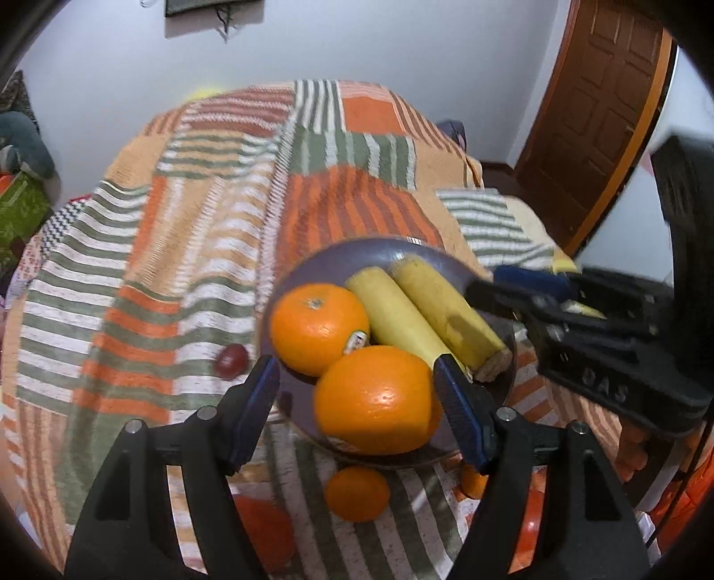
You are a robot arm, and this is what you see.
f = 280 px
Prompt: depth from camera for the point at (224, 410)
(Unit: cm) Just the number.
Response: 7.5

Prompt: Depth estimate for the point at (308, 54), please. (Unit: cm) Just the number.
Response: 86.4

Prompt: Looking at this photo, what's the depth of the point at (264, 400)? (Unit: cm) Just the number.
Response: 9.2

